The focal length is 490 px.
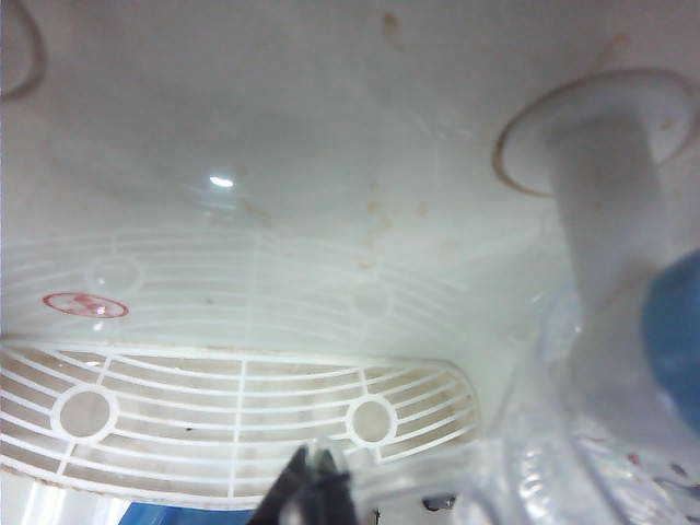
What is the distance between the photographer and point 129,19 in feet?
0.21

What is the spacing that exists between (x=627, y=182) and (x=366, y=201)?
1.94 inches

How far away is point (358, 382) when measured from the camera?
0.784 feet

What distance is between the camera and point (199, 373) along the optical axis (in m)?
0.22

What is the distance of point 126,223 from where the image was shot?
4.64 inches

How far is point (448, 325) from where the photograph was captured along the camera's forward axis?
0.625 ft

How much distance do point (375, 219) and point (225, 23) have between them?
0.06 metres

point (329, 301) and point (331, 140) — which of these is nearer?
point (331, 140)

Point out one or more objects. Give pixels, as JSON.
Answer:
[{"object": "blue-collared tap", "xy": [669, 329]}]

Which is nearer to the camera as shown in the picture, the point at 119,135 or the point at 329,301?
the point at 119,135

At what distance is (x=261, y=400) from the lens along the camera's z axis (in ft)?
0.74

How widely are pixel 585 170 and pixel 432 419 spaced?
183 millimetres

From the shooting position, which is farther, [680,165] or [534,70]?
[680,165]

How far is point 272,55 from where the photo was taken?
7.1cm

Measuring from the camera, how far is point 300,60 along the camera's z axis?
0.07m

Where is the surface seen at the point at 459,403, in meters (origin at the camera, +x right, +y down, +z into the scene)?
(0.050, 0.069, 0.247)

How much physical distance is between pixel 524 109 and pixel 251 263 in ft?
0.28

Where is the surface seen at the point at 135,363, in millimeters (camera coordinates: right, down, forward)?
(-98, 44, 218)
